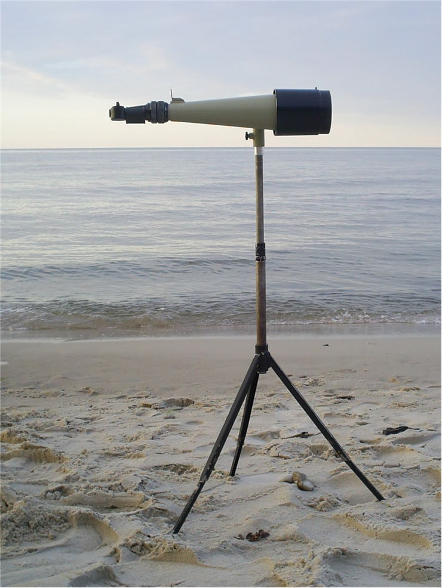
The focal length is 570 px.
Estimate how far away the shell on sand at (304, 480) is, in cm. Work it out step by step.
Endpoints: (293, 472), (311, 491)
Physical span ≈ 13.9 cm
Apparent span = √((311 − 293)² + (491 − 472)²) = 26 px
Distance = focal length × physical span ÷ apparent span = 570 × 13.9 ÷ 26 = 304.7 cm
